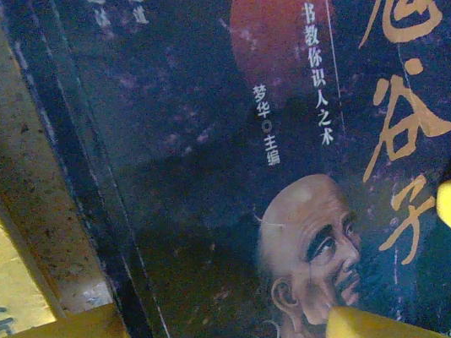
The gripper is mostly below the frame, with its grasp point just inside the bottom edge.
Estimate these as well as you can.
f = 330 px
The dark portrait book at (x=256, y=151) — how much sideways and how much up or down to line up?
right by 0.6 cm / up by 4.5 cm
